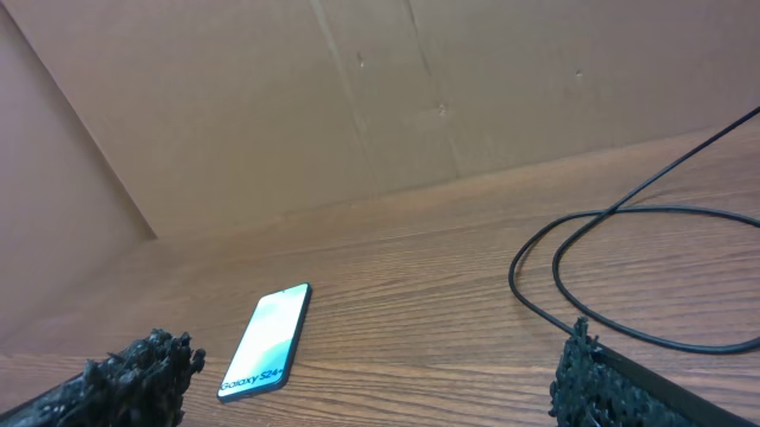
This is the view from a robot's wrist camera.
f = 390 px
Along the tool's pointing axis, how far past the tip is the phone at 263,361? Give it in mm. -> approximately 226 mm
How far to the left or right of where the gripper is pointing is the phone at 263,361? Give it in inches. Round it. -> left: 5 in
